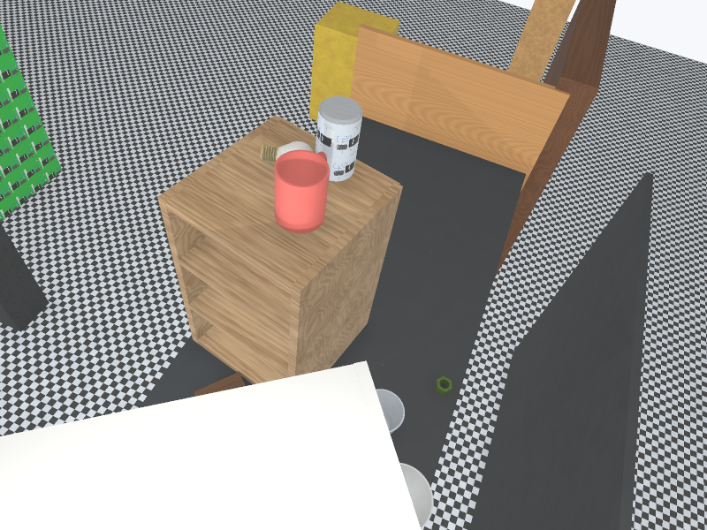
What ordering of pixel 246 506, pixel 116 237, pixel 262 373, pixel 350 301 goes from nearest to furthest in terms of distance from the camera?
pixel 246 506 → pixel 350 301 → pixel 262 373 → pixel 116 237

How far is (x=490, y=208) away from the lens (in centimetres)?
149.4

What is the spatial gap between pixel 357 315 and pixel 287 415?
0.588 m

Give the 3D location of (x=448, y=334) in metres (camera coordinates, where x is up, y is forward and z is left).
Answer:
(-0.160, 1.220, -0.219)

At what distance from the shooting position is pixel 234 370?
1103mm

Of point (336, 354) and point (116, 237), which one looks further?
point (116, 237)

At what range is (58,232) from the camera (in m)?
2.407

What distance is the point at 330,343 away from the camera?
102.0 centimetres

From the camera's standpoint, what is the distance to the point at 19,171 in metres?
2.388

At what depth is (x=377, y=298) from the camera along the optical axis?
1.259m

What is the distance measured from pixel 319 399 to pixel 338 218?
0.357 meters

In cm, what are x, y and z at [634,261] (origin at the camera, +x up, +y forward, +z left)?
(1.0, 129.4, -68.7)

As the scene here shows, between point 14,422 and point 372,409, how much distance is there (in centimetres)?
187.8

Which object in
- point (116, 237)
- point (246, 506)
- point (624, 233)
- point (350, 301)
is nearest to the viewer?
point (246, 506)

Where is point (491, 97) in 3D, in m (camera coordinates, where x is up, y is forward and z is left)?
(0.466, 1.469, -0.385)

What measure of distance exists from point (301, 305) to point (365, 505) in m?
0.340

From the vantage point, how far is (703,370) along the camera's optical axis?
2.357 meters

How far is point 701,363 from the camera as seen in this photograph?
237.8 cm

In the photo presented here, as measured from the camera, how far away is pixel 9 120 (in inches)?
88.20

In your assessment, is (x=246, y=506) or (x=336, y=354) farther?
(x=336, y=354)

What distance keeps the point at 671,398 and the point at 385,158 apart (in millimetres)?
1681

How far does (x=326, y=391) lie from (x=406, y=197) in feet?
3.355

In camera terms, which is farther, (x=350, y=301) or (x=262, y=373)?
(x=262, y=373)
